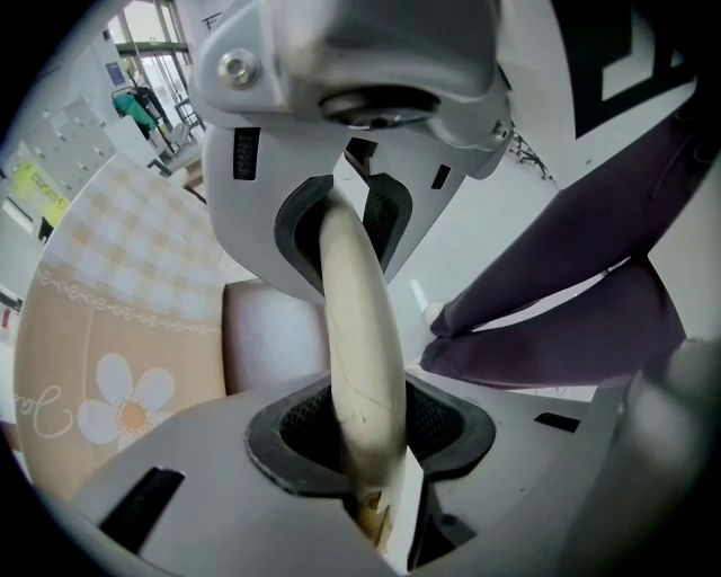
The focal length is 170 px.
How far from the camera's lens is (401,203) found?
0.081m

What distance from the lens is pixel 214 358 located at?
12.29 inches

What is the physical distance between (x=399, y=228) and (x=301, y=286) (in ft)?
0.227

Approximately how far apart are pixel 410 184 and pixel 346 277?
56 mm

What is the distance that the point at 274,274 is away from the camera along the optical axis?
0.087 m

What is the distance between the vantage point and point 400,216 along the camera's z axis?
8.7cm

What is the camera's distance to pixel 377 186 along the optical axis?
7.3 cm

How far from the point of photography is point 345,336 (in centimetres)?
8.2

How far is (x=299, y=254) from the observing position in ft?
0.276

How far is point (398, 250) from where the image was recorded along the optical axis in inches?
4.32

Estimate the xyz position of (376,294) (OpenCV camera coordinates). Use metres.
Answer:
(0.007, 0.004, 0.087)

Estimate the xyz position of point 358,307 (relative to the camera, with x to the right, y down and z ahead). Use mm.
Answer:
(-3, 10, 84)

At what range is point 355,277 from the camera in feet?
0.287

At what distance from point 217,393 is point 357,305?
0.445 metres

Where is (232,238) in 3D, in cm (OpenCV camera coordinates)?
(-5.7, -2.1, 6.2)
